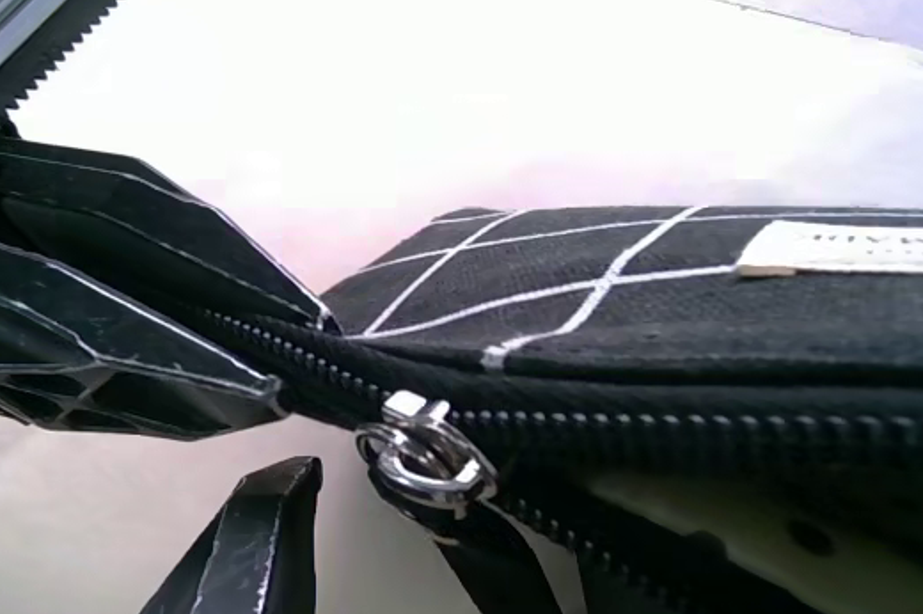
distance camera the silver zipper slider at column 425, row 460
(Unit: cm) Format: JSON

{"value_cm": 7.2}

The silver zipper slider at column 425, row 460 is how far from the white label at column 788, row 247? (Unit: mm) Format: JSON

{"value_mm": 47}

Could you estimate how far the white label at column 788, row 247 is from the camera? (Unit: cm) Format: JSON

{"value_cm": 7.7}

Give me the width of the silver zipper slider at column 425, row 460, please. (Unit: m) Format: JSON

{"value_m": 0.014}

